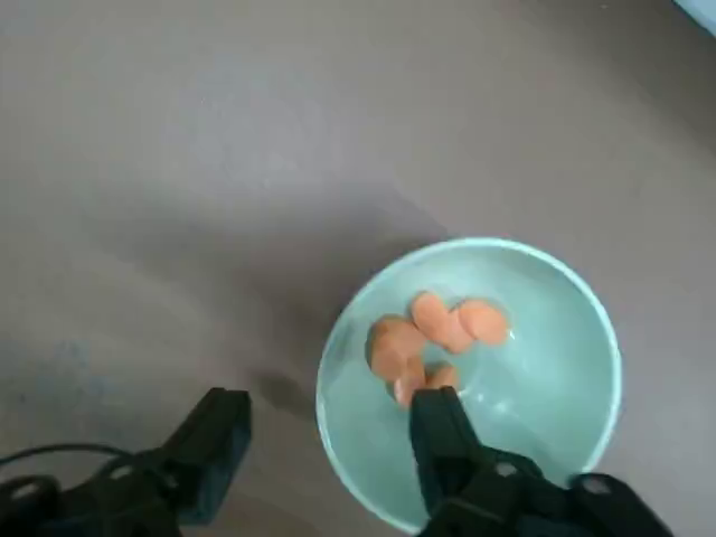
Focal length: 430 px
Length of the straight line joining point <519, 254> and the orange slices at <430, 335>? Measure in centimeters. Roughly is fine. Looks like 6 centimeters.
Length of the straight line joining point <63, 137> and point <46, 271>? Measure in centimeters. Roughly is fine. Looks like 6 centimeters.
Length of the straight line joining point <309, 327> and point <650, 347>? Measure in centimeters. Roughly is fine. Looks like 18 centimeters.
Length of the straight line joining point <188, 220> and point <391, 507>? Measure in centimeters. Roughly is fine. Looks like 16 centimeters.
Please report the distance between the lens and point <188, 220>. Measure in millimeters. I'd say 202 millimeters.
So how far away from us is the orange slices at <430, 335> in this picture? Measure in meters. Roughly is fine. Maybe 0.21 meters.
